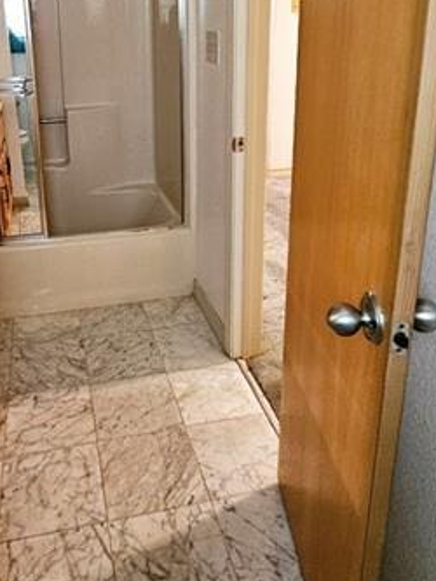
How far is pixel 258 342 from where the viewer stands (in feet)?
7.75

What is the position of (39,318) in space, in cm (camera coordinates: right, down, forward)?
(-85, 11, 257)

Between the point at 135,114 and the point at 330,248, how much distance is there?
7.71ft

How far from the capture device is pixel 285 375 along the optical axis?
5.17ft

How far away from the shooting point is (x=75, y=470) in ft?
6.00

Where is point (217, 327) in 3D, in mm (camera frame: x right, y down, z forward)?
(-15, 130, 2454)

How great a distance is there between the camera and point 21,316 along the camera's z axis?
257 cm

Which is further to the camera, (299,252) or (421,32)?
(299,252)

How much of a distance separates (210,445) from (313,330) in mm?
813

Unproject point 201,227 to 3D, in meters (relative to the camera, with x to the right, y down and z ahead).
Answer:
(-0.09, -0.32, 2.54)

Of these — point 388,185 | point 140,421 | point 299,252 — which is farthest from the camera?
point 140,421

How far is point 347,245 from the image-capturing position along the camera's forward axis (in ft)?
3.30

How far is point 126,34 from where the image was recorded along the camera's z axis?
291 cm

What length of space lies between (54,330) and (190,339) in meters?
0.62

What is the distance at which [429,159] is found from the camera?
0.75 meters

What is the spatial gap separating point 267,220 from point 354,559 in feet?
8.71

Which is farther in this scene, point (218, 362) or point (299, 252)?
point (218, 362)

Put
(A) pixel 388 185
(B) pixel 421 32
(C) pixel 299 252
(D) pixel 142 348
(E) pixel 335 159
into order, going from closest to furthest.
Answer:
1. (B) pixel 421 32
2. (A) pixel 388 185
3. (E) pixel 335 159
4. (C) pixel 299 252
5. (D) pixel 142 348

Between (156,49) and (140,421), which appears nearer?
(140,421)

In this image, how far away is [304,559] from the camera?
1530 millimetres

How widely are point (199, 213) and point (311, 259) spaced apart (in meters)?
1.37

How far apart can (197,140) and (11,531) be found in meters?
1.61

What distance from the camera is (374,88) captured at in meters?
0.84
